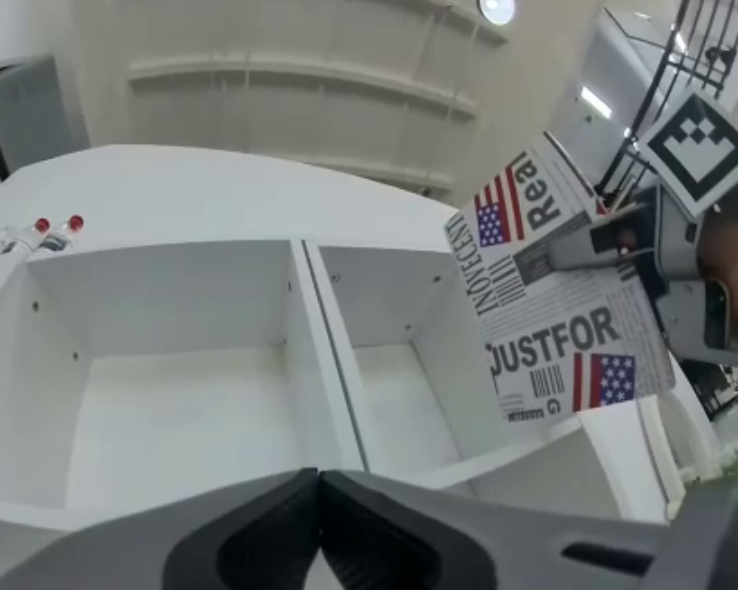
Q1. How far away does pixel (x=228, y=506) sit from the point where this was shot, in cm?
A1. 6.0 centimetres

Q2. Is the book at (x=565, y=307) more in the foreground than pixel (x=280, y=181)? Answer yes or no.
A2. Yes

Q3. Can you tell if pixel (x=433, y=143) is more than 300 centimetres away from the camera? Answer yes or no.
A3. Yes

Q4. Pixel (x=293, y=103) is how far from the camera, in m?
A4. 3.661 metres

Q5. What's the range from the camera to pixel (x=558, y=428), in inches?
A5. 10.2 inches

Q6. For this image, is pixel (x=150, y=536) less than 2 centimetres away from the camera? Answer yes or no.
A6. No

